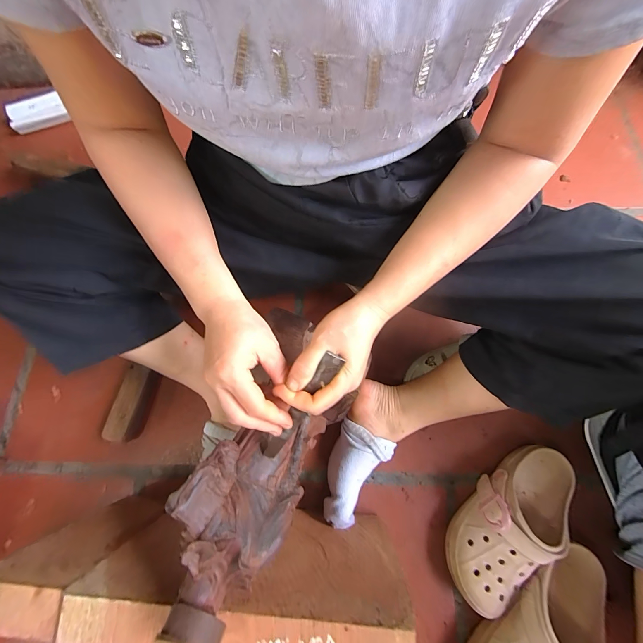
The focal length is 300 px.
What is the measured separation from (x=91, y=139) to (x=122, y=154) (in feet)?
0.10

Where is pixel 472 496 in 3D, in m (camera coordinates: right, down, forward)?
(0.231, 0.267, 0.458)

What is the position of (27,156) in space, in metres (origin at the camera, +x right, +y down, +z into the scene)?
(-0.659, -0.370, 0.671)

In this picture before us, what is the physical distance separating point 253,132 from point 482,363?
36.6cm

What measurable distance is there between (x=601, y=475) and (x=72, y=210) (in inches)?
32.35

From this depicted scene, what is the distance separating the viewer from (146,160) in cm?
29.5

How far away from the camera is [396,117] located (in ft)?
0.64

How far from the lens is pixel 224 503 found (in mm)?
284

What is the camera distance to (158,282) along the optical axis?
0.38 metres

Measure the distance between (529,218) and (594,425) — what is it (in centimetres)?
38.9

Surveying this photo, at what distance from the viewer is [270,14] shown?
0.478 feet

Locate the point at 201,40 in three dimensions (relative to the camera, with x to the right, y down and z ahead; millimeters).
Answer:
(-68, -159, 169)

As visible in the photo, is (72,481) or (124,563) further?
(72,481)

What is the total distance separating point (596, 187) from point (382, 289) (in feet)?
2.55

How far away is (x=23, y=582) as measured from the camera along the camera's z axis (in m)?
0.28

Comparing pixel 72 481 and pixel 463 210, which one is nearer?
pixel 463 210

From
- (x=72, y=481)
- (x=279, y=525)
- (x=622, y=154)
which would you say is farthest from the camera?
(x=622, y=154)

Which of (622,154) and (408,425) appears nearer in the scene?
(408,425)

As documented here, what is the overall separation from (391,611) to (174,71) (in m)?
0.46

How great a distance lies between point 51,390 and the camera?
552 mm

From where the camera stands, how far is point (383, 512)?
47.4 cm

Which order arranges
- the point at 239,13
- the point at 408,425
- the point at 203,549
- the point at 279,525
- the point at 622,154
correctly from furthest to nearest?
the point at 622,154 → the point at 408,425 → the point at 279,525 → the point at 203,549 → the point at 239,13

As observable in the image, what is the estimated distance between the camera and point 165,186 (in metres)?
0.30
